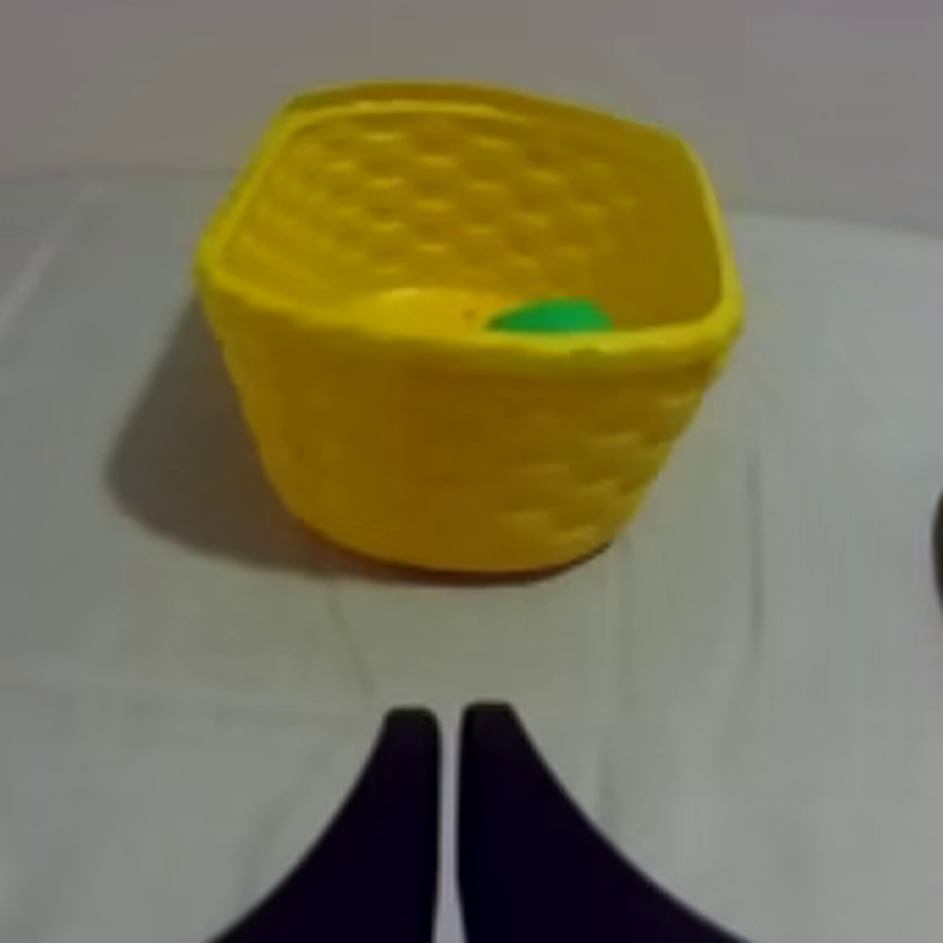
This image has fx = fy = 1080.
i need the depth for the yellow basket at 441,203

53.5 cm

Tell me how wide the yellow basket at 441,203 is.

17.7 cm

